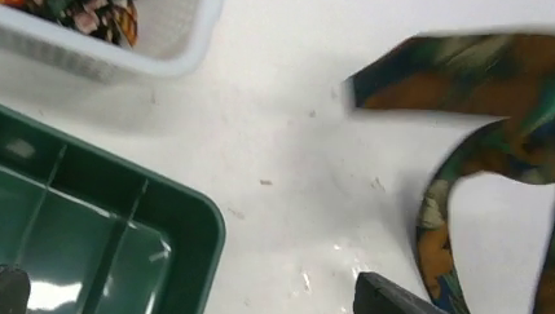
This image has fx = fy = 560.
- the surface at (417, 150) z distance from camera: 617 millimetres
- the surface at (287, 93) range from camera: 559 millimetres
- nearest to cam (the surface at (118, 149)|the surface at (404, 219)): the surface at (118, 149)
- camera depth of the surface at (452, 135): 648 millimetres
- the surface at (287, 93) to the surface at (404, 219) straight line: 172 millimetres
